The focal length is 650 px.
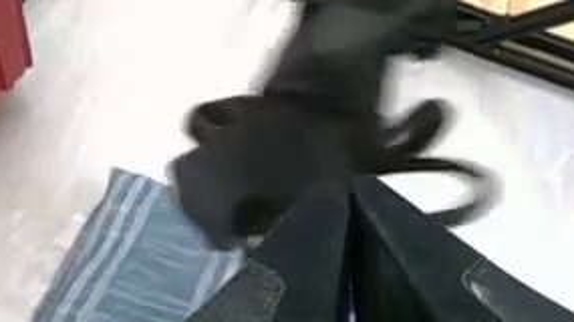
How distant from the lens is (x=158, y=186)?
601 millimetres

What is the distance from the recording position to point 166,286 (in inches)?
21.53

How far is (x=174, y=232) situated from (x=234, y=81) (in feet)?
0.627

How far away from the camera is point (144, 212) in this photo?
1.911ft

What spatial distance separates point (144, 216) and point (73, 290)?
0.087 m

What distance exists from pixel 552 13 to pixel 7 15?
572 mm

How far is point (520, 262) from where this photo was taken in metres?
0.619

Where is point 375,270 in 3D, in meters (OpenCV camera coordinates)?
(0.011, 0.014, 0.085)

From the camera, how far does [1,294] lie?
52.0 cm

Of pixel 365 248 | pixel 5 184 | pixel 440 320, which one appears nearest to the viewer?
pixel 440 320

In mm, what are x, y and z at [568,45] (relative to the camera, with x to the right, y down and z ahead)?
(351, -144, 800)

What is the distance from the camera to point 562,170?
695 millimetres

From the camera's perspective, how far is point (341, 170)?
26.7 cm

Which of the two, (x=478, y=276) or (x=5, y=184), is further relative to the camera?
(x=5, y=184)

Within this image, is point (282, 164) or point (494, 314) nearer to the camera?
point (494, 314)

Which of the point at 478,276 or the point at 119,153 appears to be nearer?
the point at 478,276

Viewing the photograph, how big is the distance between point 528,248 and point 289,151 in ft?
1.428

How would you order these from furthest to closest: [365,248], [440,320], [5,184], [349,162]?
[5,184] → [349,162] → [365,248] → [440,320]

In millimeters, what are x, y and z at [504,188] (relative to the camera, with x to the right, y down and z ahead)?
(221, 27, 670)

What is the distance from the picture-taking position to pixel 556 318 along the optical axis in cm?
6.3

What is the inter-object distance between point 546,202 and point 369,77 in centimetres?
47.5

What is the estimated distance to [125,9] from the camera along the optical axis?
72.9 cm

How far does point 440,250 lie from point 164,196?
534mm
